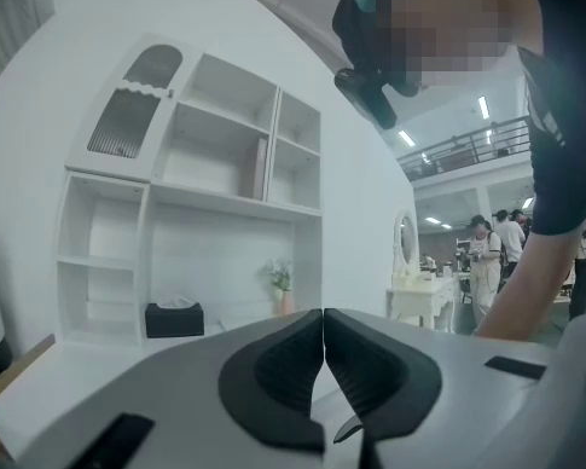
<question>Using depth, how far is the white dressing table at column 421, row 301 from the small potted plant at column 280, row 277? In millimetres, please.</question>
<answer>1232</answer>
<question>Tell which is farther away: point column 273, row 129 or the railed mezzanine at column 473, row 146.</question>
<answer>railed mezzanine at column 473, row 146</answer>
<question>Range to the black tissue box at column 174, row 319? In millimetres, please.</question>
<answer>573</answer>
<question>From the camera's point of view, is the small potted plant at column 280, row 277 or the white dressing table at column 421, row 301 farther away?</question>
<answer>white dressing table</answer>
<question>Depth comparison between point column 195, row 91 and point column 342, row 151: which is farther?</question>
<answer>point column 342, row 151</answer>
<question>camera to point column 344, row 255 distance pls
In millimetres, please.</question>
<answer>1232</answer>
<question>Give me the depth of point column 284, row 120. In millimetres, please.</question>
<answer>993</answer>
